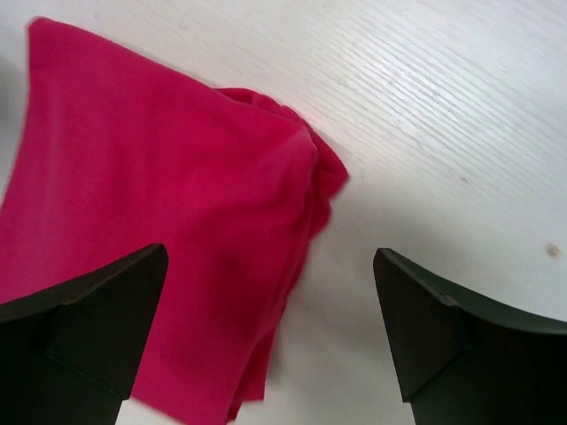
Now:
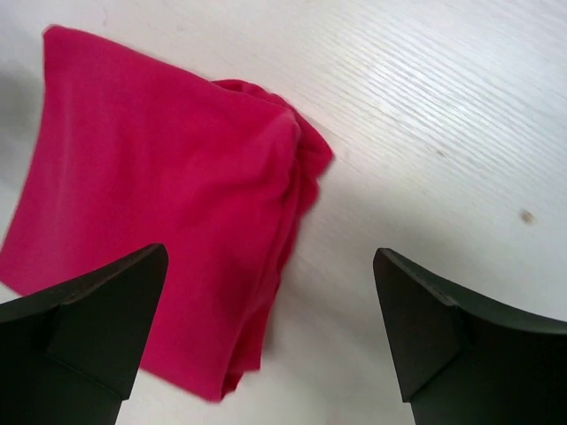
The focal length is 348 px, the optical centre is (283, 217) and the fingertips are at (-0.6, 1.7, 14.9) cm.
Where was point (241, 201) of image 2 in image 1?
[248, 221]
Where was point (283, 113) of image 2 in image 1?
[299, 132]
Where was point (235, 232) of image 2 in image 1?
[241, 254]
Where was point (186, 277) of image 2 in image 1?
[187, 300]
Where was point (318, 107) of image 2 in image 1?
[333, 122]
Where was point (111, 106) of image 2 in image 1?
[104, 111]
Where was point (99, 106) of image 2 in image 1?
[90, 108]
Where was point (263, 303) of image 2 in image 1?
[271, 328]
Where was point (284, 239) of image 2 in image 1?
[296, 264]
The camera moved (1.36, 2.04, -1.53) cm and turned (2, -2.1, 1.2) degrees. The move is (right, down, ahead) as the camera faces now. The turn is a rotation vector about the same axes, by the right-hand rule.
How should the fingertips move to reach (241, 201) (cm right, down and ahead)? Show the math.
Match in image 1: (248, 221)
Lens distortion: small
Corrected for the turn = (248, 221) rotated by (-2, 2.1, -1.2) degrees = (261, 234)
Shift in y = 234 - 201 = 33 px
Pixels from centre = 234 - 217 = 17 px
Depth = (focal length × move down - pixels from centre × move ahead) / shift = (348 × 2.04 - 17 × (-1.53)) / 33 = (709.92 - (-26.01)) / 33 = 735.93 / 33 = 22.3 cm
Right of the camera = (x - centre x) × depth / focal length = (241 - 283) × 22.3 / 348 = -2.7 cm
Down from the camera = (y - centre y) × depth / focal length = (201 - 217) × 22.3 / 348 = -1.0 cm
From the fingertips = (right, down, depth) - fingertips = (-2.7, -1.0, 22.3) - (-0.6, 1.7, 14.9) = (-2.1, -2.7, 7.4) cm
Would the fingertips close on that exact spot? no
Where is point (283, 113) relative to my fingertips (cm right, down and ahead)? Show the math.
Match in image 1: (299, 132)
Lens distortion: small
Corrected for the turn = (299, 132) rotated by (-2, 2.1, -1.2) degrees = (310, 144)
Shift in y = 144 - 113 = 31 px
Pixels from centre = 144 - 217 = -73 px
Depth = (focal length × move down - pixels from centre × move ahead) / shift = (348 × 2.04 - (-73) × (-1.53)) / 31 = (709.92 - 111.69) / 31 = 598.23 / 31 = 19.3 cm
Right of the camera = (x - centre x) × depth / focal length = (283 - 283) × 19.3 / 348 = 0.0 cm
Down from the camera = (y - centre y) × depth / focal length = (113 - 217) × 19.3 / 348 = -5.8 cm
From the fingertips = (right, down, depth) - fingertips = (0.0, -5.8, 19.3) - (-0.6, 1.7, 14.9) = (0.6, -7.5, 4.4) cm
Would the fingertips close on that exact spot? no
